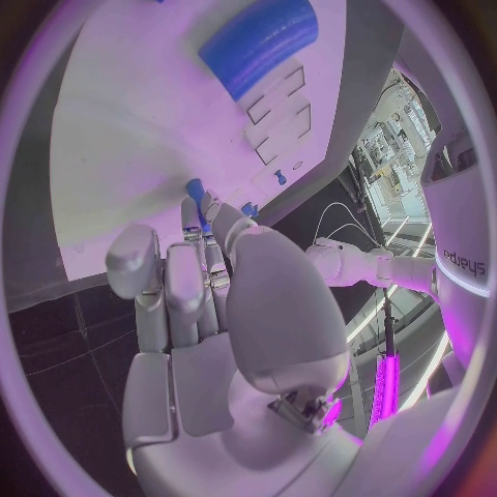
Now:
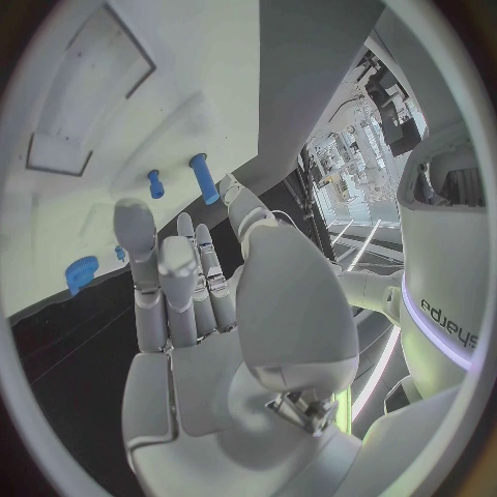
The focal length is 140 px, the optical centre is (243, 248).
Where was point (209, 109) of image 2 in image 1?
[308, 137]
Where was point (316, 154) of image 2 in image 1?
[364, 147]
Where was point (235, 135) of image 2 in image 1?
[315, 148]
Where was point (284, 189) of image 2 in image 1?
[338, 186]
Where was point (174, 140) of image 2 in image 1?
[291, 153]
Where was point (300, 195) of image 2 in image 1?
[353, 189]
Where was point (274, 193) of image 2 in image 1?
[331, 189]
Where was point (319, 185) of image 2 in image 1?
[370, 180]
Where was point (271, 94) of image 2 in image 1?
[336, 124]
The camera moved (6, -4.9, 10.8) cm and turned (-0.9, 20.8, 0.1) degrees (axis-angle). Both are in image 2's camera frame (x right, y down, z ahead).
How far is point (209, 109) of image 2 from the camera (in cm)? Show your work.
Match in image 1: (308, 137)
Lens distortion: too large to triangulate
Depth by eye ≈ 9.1 cm
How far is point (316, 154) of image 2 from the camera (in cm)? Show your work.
Match in image 1: (364, 147)
Lens distortion: too large to triangulate
Depth by eye ≈ 274.2 cm
